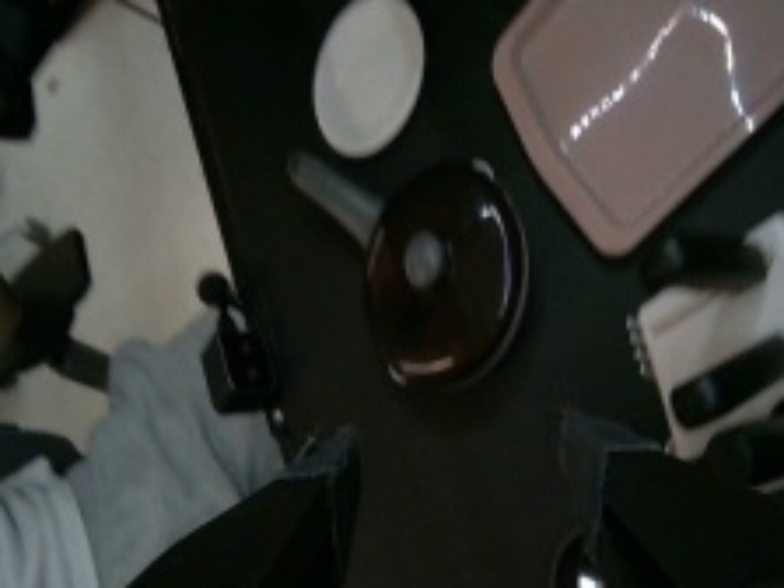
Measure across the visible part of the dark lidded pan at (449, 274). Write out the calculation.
True size: about 10.2 cm
Edges: (369, 276), (510, 205)
Size in pixels = sqrt((510 - 369)^2 + (276 - 205)^2) = 158 px
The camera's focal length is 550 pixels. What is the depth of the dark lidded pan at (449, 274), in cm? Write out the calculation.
Distance = focal length * true size / size in pixels = 550 * 10.2 / 158 = 35.5 cm
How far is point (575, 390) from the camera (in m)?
0.348
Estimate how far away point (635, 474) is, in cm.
10.6
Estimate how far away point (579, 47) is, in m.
0.378
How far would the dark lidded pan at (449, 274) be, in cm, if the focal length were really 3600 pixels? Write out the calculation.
Distance = focal length * true size / size in pixels = 3600 * 10.2 / 158 = 232.4 cm
